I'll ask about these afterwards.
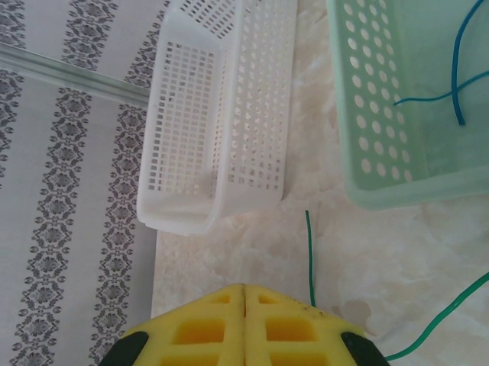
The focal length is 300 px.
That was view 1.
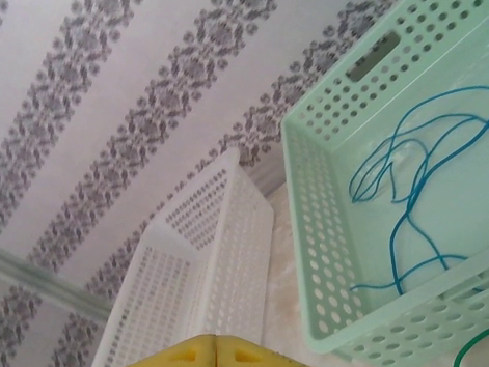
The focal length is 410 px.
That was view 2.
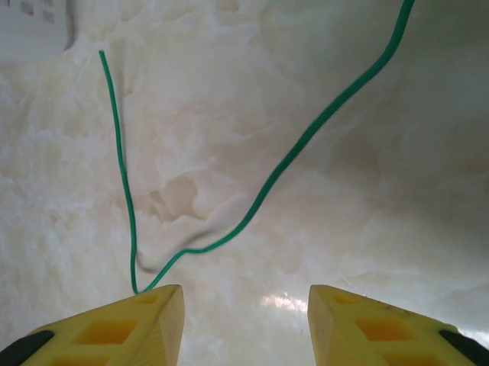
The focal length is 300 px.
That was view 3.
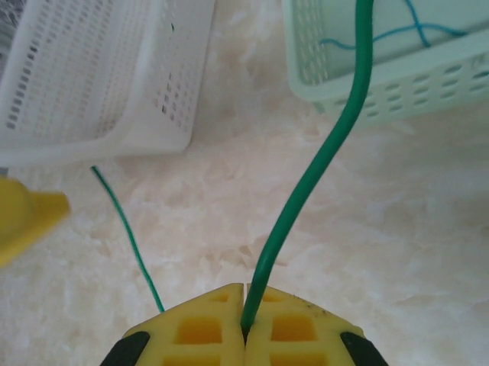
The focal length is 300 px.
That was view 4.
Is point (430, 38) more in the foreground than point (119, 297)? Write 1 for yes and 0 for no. 1
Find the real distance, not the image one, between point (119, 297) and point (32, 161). 16 centimetres
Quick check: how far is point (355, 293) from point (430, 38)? 19 centimetres
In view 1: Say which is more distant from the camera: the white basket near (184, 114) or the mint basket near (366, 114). The white basket
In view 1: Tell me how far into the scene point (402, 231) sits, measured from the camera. 23 centimetres
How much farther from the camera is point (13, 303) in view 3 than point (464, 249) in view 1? 14 centimetres
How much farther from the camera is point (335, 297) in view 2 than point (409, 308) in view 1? 11 centimetres
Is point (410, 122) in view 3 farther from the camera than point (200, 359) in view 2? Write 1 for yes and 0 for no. 1
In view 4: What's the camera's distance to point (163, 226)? 31 centimetres
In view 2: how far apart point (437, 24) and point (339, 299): 32 centimetres
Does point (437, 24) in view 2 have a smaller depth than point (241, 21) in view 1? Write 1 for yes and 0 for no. 0
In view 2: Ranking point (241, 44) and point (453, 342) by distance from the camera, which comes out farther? Point (241, 44)
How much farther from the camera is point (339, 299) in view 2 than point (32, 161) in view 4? 6 centimetres
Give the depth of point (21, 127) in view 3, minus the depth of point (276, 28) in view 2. -26 centimetres
